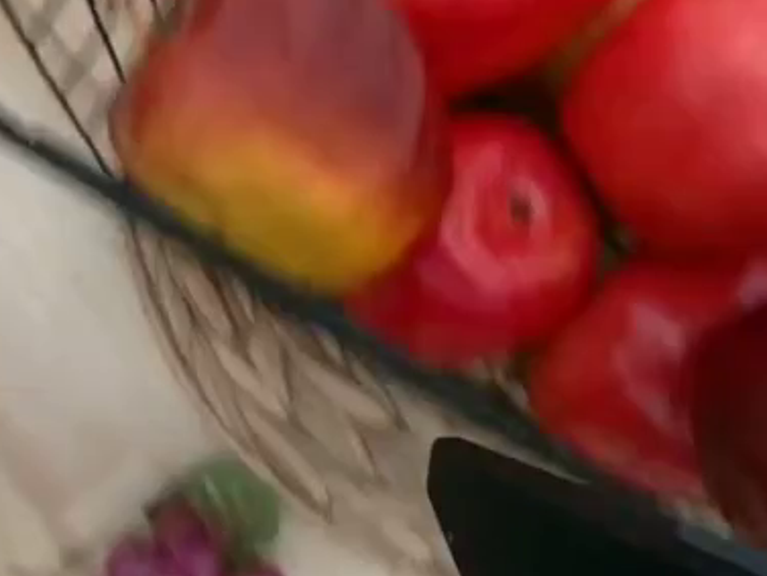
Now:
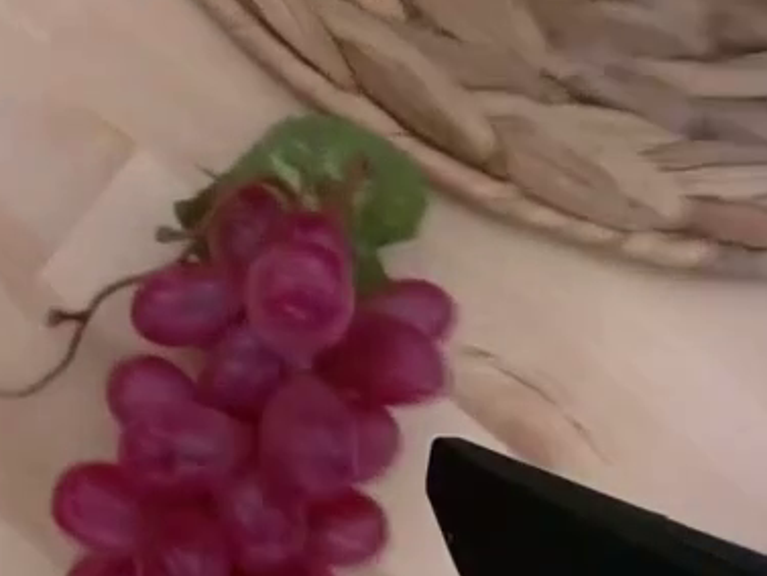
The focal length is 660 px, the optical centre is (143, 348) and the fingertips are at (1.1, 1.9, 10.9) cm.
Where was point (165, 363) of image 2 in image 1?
out of view
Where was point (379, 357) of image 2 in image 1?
out of view
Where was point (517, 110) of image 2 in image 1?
[342, 490]
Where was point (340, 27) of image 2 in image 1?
[251, 422]
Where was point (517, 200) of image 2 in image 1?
[339, 534]
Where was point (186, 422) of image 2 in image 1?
out of view
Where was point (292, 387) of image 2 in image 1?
out of view
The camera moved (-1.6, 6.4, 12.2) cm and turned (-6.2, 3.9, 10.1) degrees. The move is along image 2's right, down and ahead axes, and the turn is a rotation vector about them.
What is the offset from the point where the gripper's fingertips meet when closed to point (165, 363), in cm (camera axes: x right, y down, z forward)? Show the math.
Same point in image 1: out of view, so can't triangulate
Estimated depth ≈ 12.9 cm
Right of the camera = (x - centre x) · depth / focal length = (165 - 143) · 12.9 / 660 = 0.4 cm
Down from the camera = (y - centre y) · depth / focal length = (363 - 348) · 12.9 / 660 = 0.3 cm
Offset = (right, down, depth) - fingertips = (0.4, 0.3, 12.9) - (1.1, 1.9, 10.9) = (-0.7, -1.6, 2.0) cm
Would closing now pinch that exact spot? no
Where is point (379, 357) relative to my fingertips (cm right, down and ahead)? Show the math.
Same point in image 1: out of view, so can't triangulate
Estimated depth ≈ 11.8 cm
Right of the camera = (x - centre x) · depth / focal length = (379 - 143) · 11.8 / 660 = 4.2 cm
Down from the camera = (y - centre y) · depth / focal length = (357 - 348) · 11.8 / 660 = 0.2 cm
Offset = (right, down, depth) - fingertips = (4.2, 0.2, 11.8) - (1.1, 1.9, 10.9) = (3.1, -1.7, 0.9) cm
Would closing now pinch that exact spot? maybe
